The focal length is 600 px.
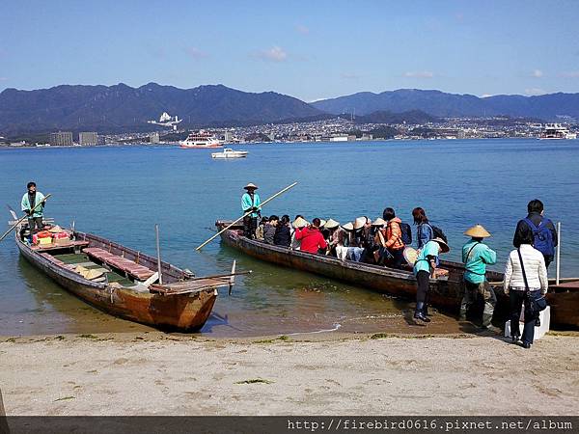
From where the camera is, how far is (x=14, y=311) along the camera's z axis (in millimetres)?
13609

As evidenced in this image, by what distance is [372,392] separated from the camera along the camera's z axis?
22.0 ft

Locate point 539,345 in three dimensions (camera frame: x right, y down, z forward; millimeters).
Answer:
(3508, 1805, 8422)

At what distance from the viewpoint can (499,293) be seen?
1028 centimetres

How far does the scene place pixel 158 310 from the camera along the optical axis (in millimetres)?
10703

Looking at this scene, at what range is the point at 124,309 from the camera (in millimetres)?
11469

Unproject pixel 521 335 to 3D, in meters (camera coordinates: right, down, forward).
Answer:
(3.34, 1.70, 8.64)

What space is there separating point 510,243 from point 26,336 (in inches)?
633

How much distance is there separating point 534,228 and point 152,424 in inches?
256

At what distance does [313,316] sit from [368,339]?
2.76 m

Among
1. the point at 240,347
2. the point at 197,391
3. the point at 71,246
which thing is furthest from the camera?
the point at 71,246

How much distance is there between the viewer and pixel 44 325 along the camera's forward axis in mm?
12266

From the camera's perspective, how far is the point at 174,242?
2427 cm

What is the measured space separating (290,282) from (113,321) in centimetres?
507

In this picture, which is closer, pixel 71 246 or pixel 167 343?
pixel 167 343

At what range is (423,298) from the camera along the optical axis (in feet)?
35.5

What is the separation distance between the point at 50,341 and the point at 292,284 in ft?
21.4

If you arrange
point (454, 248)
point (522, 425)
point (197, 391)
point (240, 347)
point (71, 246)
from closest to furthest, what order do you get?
point (522, 425) → point (197, 391) → point (240, 347) → point (71, 246) → point (454, 248)

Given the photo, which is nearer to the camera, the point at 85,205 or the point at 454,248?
the point at 454,248

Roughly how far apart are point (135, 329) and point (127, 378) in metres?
3.78

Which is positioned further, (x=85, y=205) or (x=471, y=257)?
(x=85, y=205)

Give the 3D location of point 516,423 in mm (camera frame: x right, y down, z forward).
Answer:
(2169, 1976, 5738)

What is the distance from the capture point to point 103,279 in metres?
13.5
